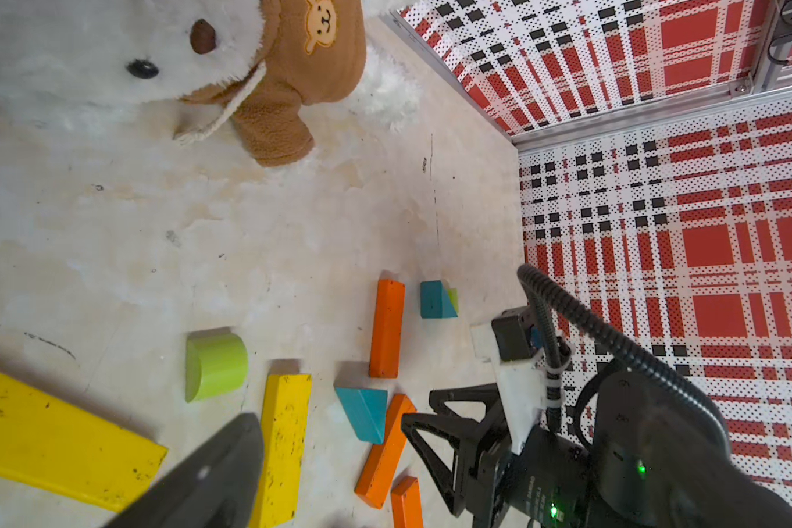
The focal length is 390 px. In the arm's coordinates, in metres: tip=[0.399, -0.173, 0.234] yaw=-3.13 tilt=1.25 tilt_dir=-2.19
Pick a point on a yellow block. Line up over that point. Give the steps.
Yellow block: pixel (5, 430)
Spot straight below the gripper: (88, 414)
Error right in the picture ≈ -0.026 m
Error up in the picture ≈ -0.005 m
Picture right, in the arm's axes = (cos(yaw), sin(yaw)) = (cos(-3.13), sin(-3.13)) = (-1.000, -0.012)
Picture up, in the arm's axes = (-sin(yaw), cos(yaw)) = (0.012, -1.000)
Move = error right × picture right + error up × picture up = -0.026 × (-1.000, -0.012) + (-0.005) × (0.012, -1.000) = (0.026, 0.005) m
Goal = tip + move = (0.399, -0.173) + (0.026, 0.005) = (0.425, -0.168) m
Distance to move = √(0.026² + 0.005²) = 0.026 m
Lined up to begin with (within 0.02 m)? 0.026 ≥ 0.02, so no
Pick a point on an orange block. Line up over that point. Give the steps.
Orange block: pixel (377, 473)
Spot straight below the gripper: (88, 414)
Error right in the picture ≈ 0.229 m
Error up in the picture ≈ -0.055 m
Picture right, in the arm's axes = (cos(yaw), sin(yaw)) = (cos(-3.13), sin(-3.13)) = (-1.000, -0.012)
Picture up, in the arm's axes = (-sin(yaw), cos(yaw)) = (0.012, -1.000)
Move = error right × picture right + error up × picture up = 0.229 × (-1.000, -0.012) + (-0.055) × (0.012, -1.000) = (-0.230, 0.052) m
Goal = tip + move = (0.399, -0.173) + (-0.230, 0.052) = (0.169, -0.121) m
Distance to move = √((-0.230)² + 0.052²) = 0.236 m
Lined up to begin with (within 0.02 m)? 0.236 ≥ 0.02, so no
